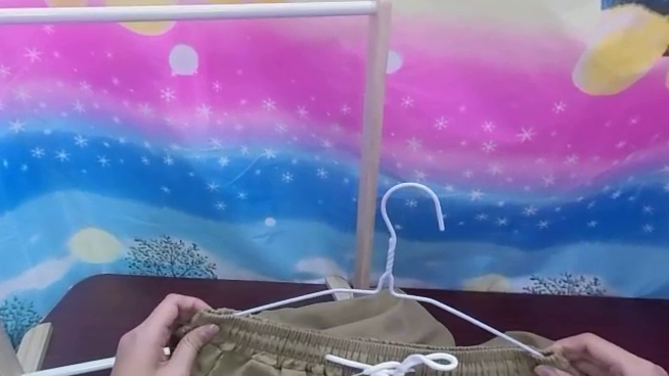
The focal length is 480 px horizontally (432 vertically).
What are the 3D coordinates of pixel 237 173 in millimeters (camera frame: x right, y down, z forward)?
(-132, -22, 644)

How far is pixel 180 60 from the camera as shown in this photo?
561mm

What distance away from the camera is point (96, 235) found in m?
0.709

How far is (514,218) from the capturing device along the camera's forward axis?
0.632 m

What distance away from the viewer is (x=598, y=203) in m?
0.670

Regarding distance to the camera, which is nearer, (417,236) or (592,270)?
(417,236)

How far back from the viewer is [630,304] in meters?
0.832

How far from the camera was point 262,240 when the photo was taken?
2.283 ft

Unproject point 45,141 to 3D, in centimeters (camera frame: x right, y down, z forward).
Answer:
(-38.2, -6.8, 62.5)

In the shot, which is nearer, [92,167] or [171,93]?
[171,93]

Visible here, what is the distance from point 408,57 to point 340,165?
0.180m

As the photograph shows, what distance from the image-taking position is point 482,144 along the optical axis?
0.558 m

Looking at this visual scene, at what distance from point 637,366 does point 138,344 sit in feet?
1.290

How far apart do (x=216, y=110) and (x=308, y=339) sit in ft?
1.122

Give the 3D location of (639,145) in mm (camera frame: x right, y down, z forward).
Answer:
(361, -56, 587)

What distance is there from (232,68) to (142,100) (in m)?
0.118

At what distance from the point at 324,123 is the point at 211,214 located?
212mm

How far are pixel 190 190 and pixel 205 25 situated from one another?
23.3cm

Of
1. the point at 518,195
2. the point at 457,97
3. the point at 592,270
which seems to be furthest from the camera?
the point at 592,270

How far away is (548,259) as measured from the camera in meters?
0.720

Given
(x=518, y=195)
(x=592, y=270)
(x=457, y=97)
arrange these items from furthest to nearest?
(x=592, y=270)
(x=518, y=195)
(x=457, y=97)

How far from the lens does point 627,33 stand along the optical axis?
48.3 centimetres
